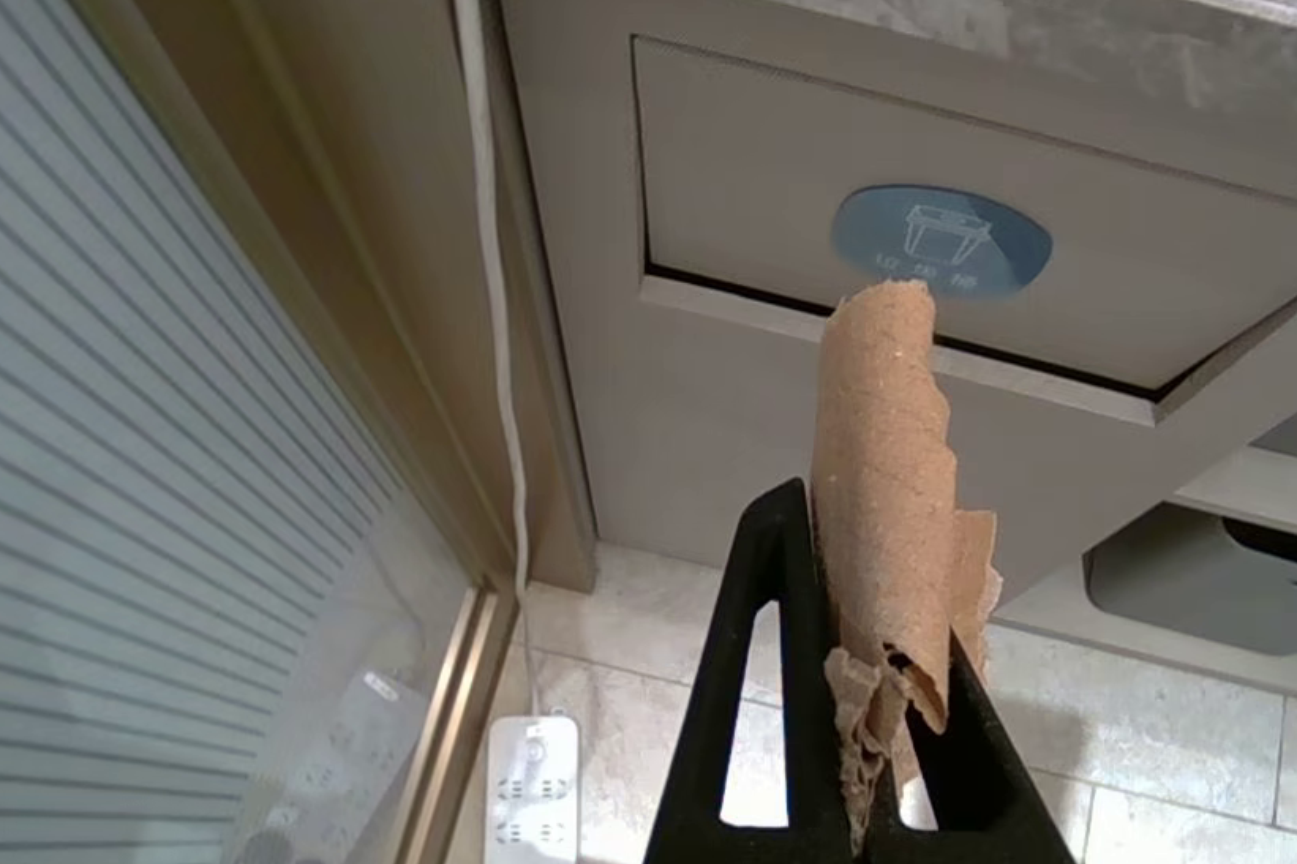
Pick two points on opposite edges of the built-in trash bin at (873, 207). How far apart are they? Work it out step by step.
Physical size ≈ 30.1 cm
Edges: (636, 152), (1288, 303)
Size in the image = √((1288 − 636)² + (303 − 152)²) = 669 px
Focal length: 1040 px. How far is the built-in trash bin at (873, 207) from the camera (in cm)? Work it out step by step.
Depth = focal length × physical size / size in the image = 1040 × 30.1 / 669 = 46.8 cm
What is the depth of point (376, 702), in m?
0.772
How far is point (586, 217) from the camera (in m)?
0.512
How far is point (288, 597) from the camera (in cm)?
55.4
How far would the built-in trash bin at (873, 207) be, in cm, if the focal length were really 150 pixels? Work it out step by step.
Depth = focal length × physical size / size in the image = 150 × 30.1 / 669 = 6.7 cm
